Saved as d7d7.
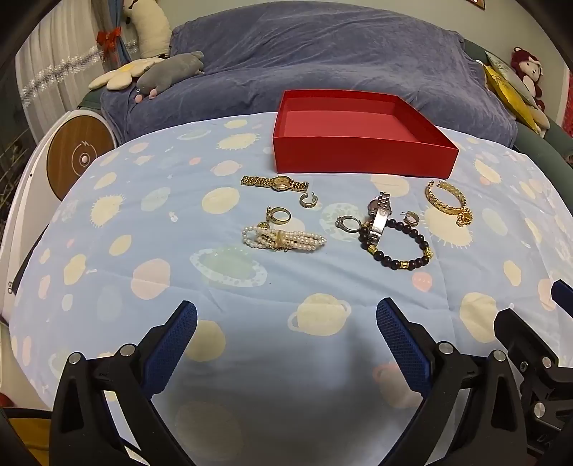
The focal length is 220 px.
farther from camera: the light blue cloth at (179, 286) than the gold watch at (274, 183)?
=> nope
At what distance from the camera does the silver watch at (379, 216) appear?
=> 184 millimetres
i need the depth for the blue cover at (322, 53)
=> 851 millimetres
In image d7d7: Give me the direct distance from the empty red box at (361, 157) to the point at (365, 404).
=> 240 millimetres
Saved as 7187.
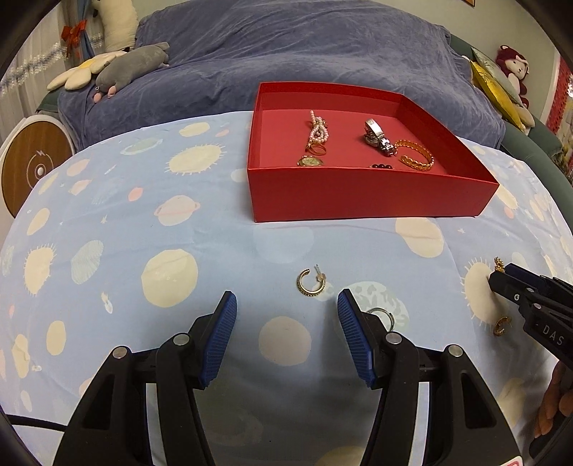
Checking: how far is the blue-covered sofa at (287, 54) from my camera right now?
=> 721 millimetres
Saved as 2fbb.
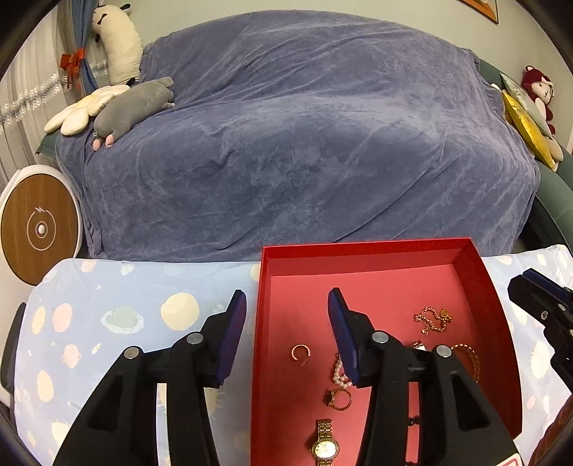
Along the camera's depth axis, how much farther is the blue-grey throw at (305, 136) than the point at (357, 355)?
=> 493 millimetres
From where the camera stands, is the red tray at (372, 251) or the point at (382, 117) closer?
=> the red tray at (372, 251)
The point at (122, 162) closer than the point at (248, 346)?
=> nope
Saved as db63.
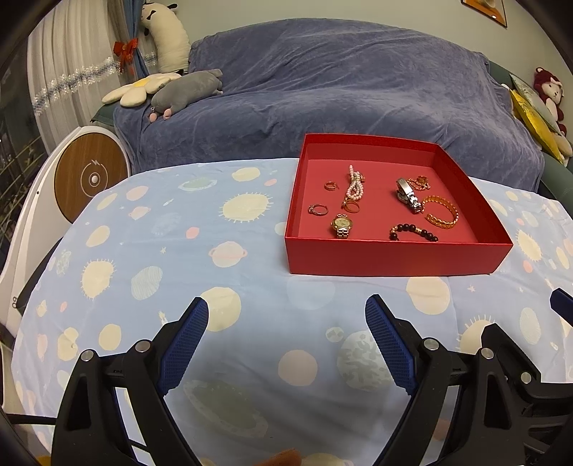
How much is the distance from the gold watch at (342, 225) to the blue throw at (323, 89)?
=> 899 millimetres
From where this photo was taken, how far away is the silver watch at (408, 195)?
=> 252 millimetres
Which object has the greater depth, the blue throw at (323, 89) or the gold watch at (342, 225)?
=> the blue throw
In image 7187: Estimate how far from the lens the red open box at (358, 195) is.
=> 151 millimetres
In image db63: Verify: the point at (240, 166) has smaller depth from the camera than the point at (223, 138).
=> yep
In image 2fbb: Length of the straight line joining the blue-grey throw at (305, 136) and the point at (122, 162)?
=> 647 millimetres
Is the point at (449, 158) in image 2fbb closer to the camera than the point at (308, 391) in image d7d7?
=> nope
